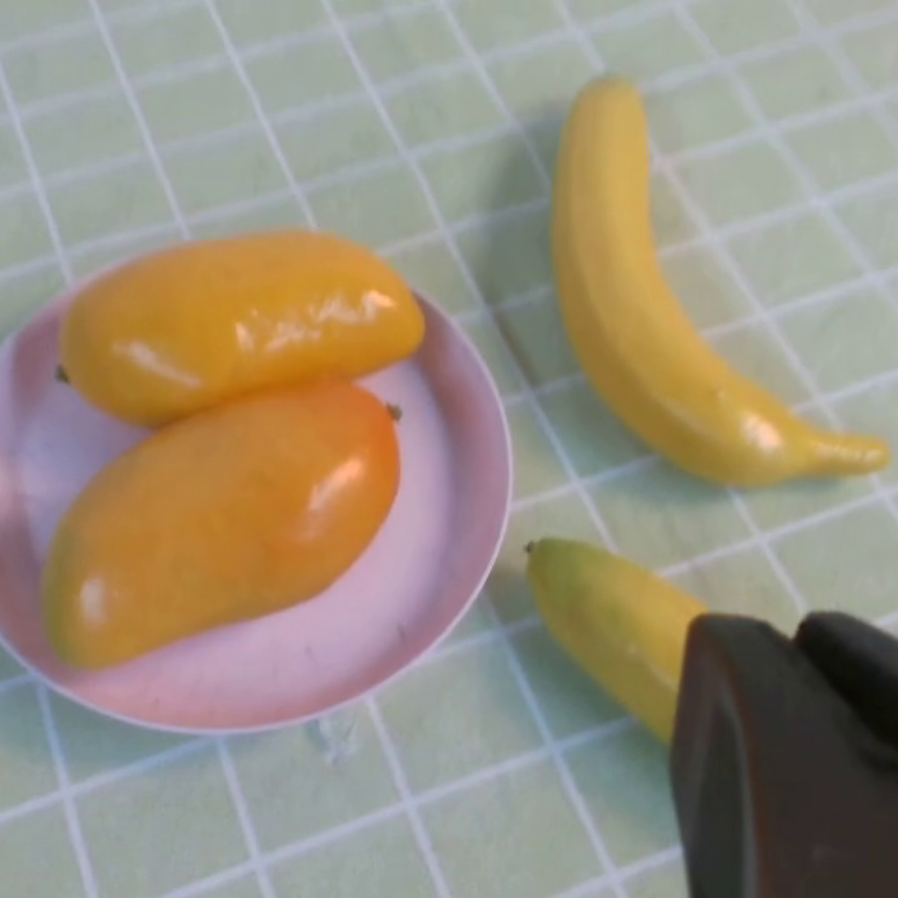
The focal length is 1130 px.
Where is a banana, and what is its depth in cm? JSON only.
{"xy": [676, 393], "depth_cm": 35.6}
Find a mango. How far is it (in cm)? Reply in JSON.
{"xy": [193, 326], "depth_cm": 34.4}
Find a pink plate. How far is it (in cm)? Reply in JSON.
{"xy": [27, 444], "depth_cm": 38.7}
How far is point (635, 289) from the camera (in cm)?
37.0
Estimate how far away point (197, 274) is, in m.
0.350
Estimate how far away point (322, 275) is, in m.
0.356
